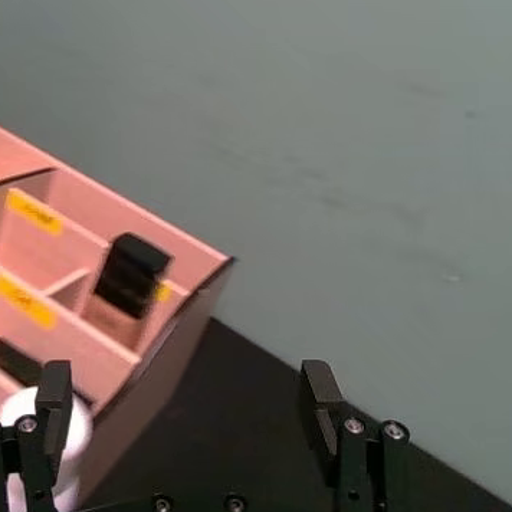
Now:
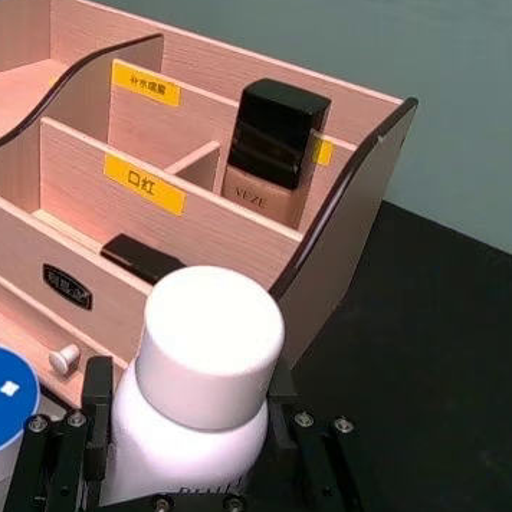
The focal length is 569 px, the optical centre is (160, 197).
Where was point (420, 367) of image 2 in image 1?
[218, 462]
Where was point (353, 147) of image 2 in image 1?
[184, 292]
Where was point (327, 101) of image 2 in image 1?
[170, 258]
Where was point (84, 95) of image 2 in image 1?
out of view
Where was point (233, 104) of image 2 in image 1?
[102, 244]
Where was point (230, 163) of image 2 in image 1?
[95, 291]
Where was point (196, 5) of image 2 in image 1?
[84, 130]
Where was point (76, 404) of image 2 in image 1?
out of view
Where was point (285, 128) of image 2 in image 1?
[137, 276]
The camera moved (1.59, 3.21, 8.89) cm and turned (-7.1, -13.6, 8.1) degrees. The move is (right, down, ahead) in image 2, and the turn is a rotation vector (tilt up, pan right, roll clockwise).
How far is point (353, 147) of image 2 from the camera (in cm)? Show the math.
Same point in image 1: (184, 292)
Lens distortion: small
With the camera's turn undone = (184, 292) rotated by (7.1, 13.6, -8.1) degrees = (331, 209)
Parallax in y = 209 - 147 = 62 px
Pixels from centre = 209 - 197 = 12 px
Depth = (focal length × move down - pixels from centre × move ahead) / parallax = (569 × 3.21 - 12 × 8.89) / 62 = (1826.49 - 106.68) / 62 = 1719.81 / 62 = 27.7 cm
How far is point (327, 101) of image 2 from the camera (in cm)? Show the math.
Same point in image 1: (170, 258)
Lens distortion: small
With the camera's turn undone = (170, 258) rotated by (7.1, 13.6, -8.1) degrees = (311, 176)
Parallax in y = 176 - 101 = 75 px
Pixels from centre = 176 - 197 = -21 px
Depth = (focal length × move down - pixels from centre × move ahead) / parallax = (569 × 3.21 - (-21) × 8.89) / 75 = (1826.49 - (-186.69)) / 75 = 2013.18 / 75 = 26.8 cm
